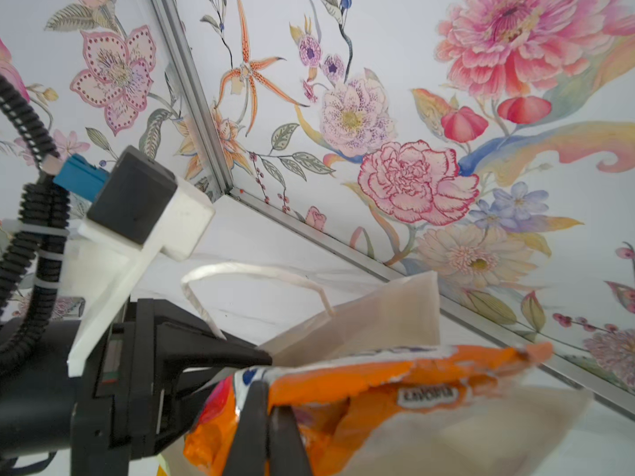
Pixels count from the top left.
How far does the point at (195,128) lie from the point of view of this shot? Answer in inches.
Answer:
24.4 in
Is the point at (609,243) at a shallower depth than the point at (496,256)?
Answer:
yes
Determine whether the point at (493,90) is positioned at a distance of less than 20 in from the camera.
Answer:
yes
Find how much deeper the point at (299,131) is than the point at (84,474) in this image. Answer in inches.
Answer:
15.6 in
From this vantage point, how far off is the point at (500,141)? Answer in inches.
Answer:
13.9 in
